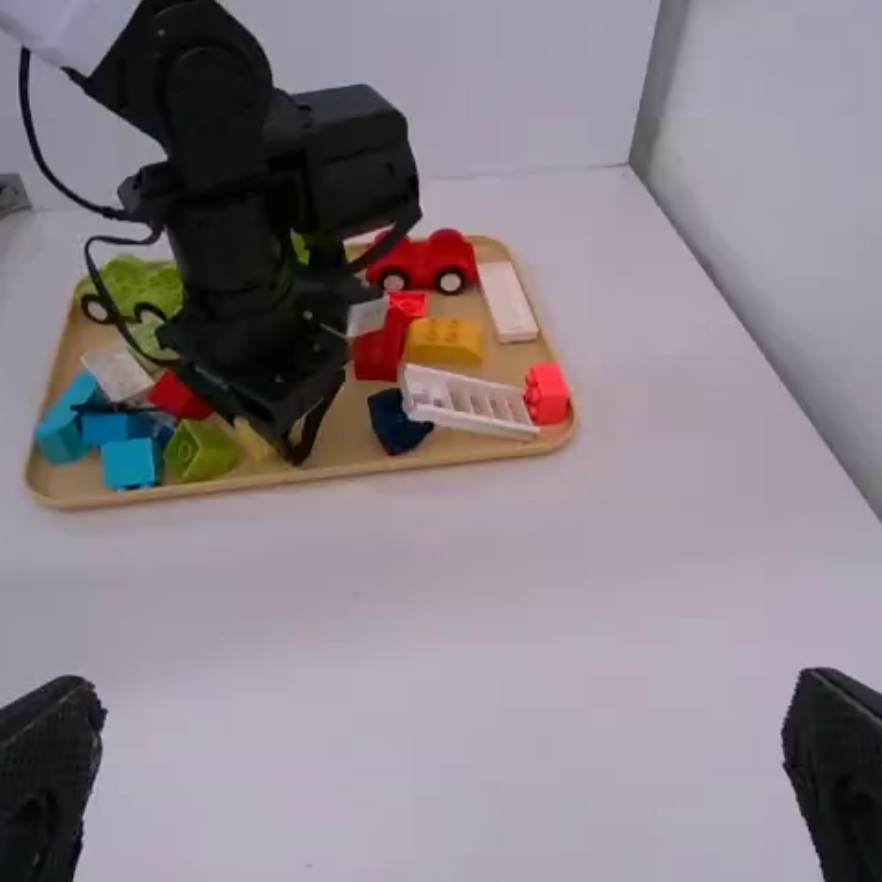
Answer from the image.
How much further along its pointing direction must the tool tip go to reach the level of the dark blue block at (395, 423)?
approx. 14.5 in
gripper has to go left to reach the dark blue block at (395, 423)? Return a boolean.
true
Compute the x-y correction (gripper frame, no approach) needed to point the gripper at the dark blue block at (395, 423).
left by 1.3 in; down by 4.7 in
